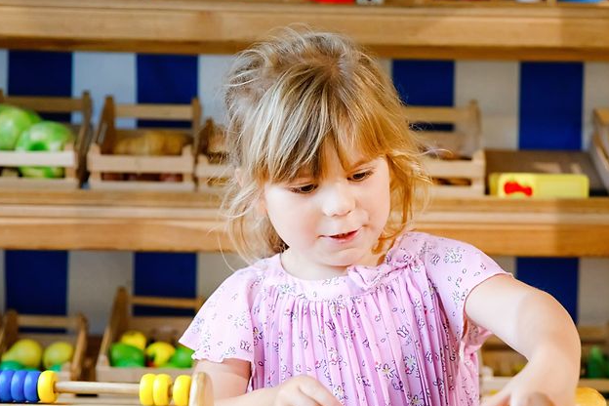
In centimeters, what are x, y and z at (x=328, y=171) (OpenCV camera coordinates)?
(3, -3, 117)

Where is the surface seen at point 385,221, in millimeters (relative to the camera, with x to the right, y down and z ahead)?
(96, 21, 1257)

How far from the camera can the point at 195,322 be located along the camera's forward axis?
1375 mm

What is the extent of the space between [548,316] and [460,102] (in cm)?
168

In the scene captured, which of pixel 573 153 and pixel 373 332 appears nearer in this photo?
pixel 373 332

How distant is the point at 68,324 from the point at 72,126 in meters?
0.48

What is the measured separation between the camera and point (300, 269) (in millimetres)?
1374

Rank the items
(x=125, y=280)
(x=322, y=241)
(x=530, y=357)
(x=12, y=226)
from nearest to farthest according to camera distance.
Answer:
1. (x=530, y=357)
2. (x=322, y=241)
3. (x=12, y=226)
4. (x=125, y=280)

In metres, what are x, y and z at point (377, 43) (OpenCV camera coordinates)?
(0.16, -0.34, 2.30)

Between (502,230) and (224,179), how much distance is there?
0.62 meters

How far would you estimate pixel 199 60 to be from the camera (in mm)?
2720

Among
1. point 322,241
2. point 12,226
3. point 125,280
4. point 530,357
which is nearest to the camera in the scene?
point 530,357

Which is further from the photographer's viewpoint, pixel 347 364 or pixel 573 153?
pixel 573 153

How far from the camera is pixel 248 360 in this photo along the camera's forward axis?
1334 mm

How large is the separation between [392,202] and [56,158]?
1124 millimetres

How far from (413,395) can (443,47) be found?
1205 millimetres

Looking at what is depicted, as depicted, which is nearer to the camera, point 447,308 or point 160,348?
point 447,308

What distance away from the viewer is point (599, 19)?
229 cm

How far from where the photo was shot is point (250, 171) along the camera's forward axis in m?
1.26

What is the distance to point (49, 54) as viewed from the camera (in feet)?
9.01

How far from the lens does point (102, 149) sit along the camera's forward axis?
2.48m

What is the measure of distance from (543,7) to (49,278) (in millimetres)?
1402

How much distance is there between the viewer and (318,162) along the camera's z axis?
1169 mm
